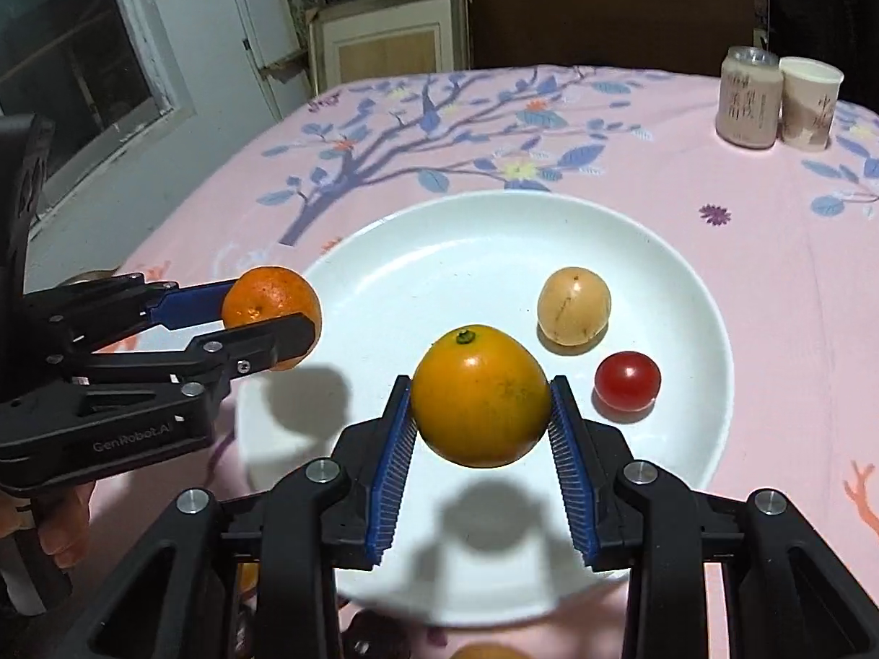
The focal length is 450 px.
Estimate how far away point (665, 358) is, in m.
0.217
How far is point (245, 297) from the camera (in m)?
0.173
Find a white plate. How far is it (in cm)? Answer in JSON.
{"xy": [482, 551], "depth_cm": 16.6}
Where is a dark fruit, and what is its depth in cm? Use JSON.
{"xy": [374, 642], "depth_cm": 12.6}
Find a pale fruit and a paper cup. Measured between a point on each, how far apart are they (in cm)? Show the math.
Pale fruit: at (574, 303), depth ~ 22.1 cm
Paper cup: at (811, 82), depth ~ 30.4 cm
Offset in the image plane ~ 32.7 cm
Depth offset = 30.4 - 22.1 = 8.3 cm
Straight-line distance = sqrt(offset in the image plane**2 + depth offset**2) = sqrt(32.7**2 + 8.3**2) = 33.7 cm
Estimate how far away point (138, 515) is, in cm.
18.9
